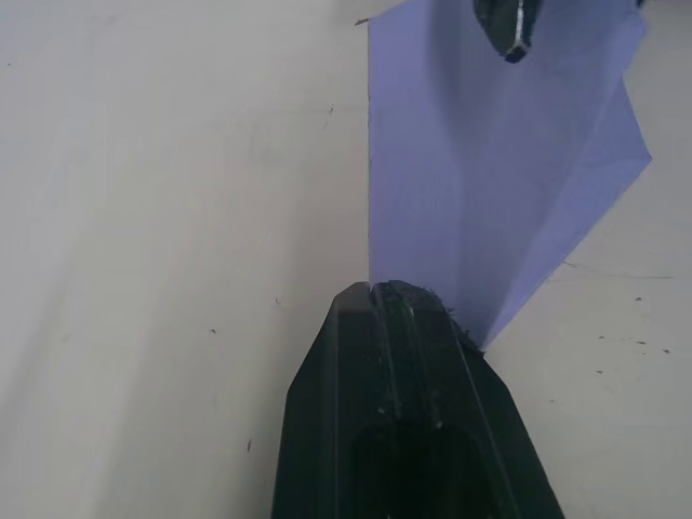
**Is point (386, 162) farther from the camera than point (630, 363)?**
Yes

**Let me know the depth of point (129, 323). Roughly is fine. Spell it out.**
One hundred eight millimetres

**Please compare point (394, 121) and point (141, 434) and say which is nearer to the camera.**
Point (141, 434)

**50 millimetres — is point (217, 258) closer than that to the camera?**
No

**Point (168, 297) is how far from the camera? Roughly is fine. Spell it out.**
One hundred ten millimetres

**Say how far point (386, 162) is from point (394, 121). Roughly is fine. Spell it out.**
Fifteen millimetres

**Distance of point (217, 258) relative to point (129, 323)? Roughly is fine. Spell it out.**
Twenty-seven millimetres

